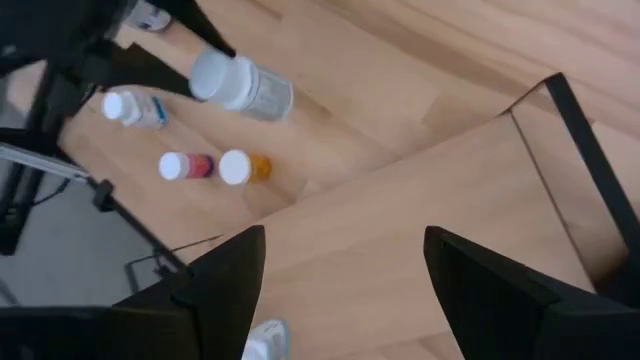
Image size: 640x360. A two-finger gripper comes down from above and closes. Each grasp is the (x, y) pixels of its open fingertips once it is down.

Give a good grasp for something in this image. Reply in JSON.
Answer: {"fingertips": [[185, 185], [186, 146]]}

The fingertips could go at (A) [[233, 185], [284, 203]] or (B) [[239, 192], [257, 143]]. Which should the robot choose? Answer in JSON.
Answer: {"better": "B", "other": "slips"}

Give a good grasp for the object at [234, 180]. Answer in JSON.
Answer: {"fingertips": [[246, 191], [247, 144]]}

